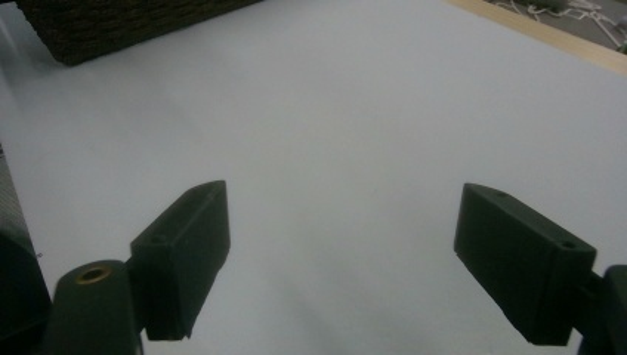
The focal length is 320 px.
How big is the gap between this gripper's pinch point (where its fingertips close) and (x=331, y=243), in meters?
0.100

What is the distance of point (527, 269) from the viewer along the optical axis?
7.2 centimetres

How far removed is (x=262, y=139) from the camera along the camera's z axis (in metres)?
0.263

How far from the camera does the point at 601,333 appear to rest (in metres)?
0.060

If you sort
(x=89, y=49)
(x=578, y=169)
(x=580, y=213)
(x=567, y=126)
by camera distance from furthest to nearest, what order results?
1. (x=89, y=49)
2. (x=567, y=126)
3. (x=578, y=169)
4. (x=580, y=213)

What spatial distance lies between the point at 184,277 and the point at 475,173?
22.9 cm

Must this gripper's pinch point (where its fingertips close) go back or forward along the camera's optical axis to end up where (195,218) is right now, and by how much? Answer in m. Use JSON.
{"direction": "back", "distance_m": 0.035}

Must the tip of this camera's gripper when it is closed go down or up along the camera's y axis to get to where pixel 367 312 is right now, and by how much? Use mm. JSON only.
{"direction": "down", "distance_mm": 69}

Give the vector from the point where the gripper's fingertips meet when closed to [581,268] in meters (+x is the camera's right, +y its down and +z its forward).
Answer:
(0.046, 0.012, -0.047)

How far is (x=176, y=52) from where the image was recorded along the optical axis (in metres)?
0.345

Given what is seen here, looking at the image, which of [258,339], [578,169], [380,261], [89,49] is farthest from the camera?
[89,49]

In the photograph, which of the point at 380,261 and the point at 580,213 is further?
the point at 580,213

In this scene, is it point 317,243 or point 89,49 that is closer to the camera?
point 317,243

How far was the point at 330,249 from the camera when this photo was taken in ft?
0.666

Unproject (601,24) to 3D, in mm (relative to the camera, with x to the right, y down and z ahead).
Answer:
(1544, -820, 1718)

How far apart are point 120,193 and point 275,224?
11.6cm

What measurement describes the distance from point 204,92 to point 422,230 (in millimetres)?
227

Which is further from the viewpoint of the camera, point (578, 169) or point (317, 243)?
point (578, 169)

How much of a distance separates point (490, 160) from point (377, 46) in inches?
7.09

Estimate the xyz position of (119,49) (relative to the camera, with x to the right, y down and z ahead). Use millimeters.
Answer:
(-210, -138, 346)

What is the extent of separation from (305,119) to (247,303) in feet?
0.520

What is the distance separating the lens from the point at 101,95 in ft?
0.983

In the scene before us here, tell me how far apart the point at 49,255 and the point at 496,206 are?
247 mm

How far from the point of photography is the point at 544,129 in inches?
10.67

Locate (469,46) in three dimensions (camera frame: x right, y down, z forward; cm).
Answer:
(17.3, -14.5, 35.4)

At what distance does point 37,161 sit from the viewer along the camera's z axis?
0.249 metres

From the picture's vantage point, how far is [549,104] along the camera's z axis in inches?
11.51
